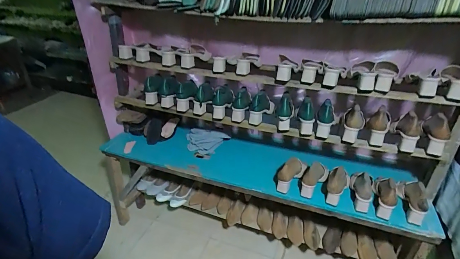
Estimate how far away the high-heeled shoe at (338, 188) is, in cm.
116.0
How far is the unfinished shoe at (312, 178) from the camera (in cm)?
120.9
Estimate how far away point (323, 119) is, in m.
1.091
